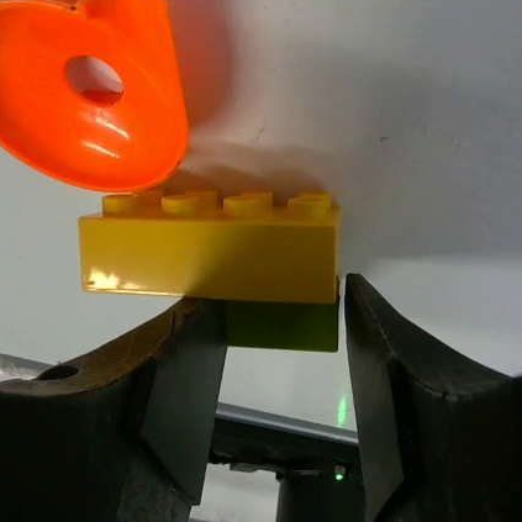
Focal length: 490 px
Prompt: An arm moving in from the image's left side grabs the first object it reaches horizontally. Which is it, the round orange lego at (66, 84) or the lime-green brick at (284, 331)?
Response: The round orange lego.

Prompt: Which of the round orange lego at (66, 84) or the yellow brick at (207, 253) survives longer if the picture is cropped upward from its bottom?
Response: The round orange lego.

Prompt: Which way should the camera turn, left or right, for the round orange lego at (66, 84) to still be visible after whatever is at the centre of the current view has left the frame?
Response: Left.

